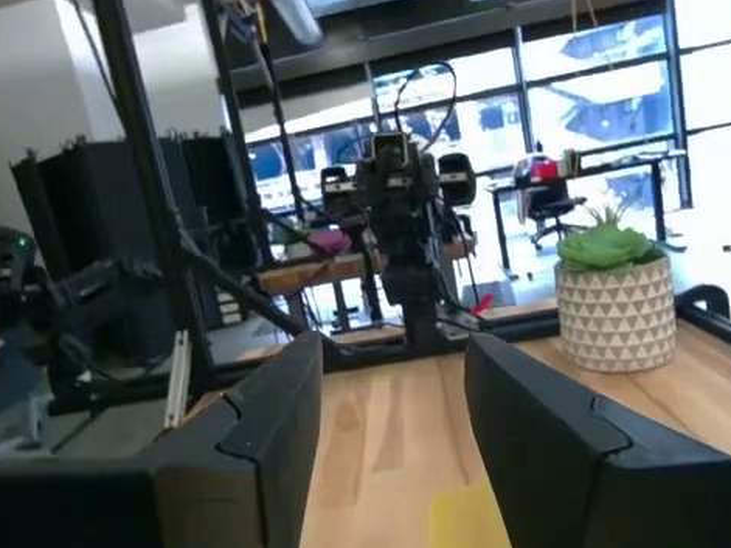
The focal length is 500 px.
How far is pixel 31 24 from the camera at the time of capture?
11.921 feet

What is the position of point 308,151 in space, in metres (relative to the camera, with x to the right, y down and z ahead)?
(-0.555, -1.177, 4.850)

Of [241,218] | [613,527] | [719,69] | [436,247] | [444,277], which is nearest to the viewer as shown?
[613,527]

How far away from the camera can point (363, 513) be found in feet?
1.459

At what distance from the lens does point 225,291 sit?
0.780 metres

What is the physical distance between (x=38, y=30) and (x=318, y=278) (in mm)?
3409

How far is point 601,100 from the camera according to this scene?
457.3 cm

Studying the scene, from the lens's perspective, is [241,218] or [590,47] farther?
[590,47]

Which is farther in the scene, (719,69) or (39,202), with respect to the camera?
(719,69)

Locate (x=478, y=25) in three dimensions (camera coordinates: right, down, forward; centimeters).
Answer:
(103.5, -227.5, 463.1)

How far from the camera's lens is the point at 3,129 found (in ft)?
12.131

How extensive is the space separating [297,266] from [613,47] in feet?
13.540

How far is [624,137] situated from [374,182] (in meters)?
4.739

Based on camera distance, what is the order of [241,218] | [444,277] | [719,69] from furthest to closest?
[719,69], [241,218], [444,277]

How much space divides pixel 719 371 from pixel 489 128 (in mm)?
4487

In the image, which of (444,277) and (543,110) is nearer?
(444,277)

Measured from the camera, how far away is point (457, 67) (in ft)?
15.433

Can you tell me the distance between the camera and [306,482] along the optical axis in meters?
0.089

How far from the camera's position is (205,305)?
85.3cm

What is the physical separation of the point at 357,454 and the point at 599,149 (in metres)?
4.749

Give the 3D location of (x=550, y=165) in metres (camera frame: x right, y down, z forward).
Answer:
(1.497, -0.883, 4.131)

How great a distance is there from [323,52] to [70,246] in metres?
2.802

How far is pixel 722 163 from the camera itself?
4344mm
